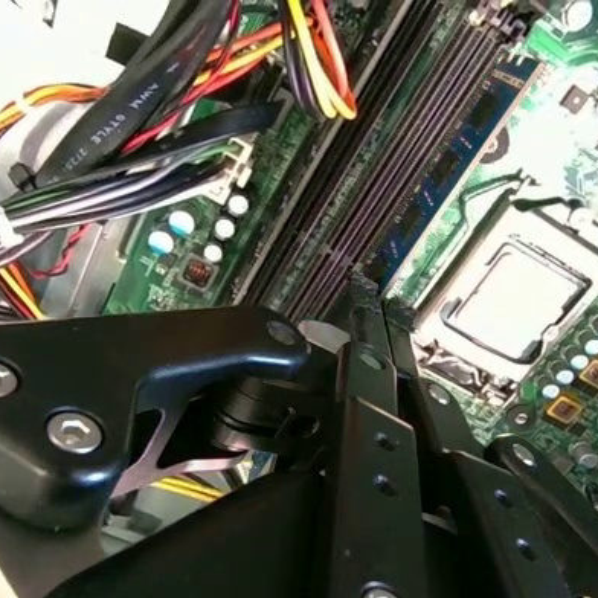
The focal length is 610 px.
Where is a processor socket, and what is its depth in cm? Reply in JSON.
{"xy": [525, 275], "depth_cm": 19.6}
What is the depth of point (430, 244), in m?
0.194
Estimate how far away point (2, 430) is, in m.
0.068
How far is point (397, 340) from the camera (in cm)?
14.5
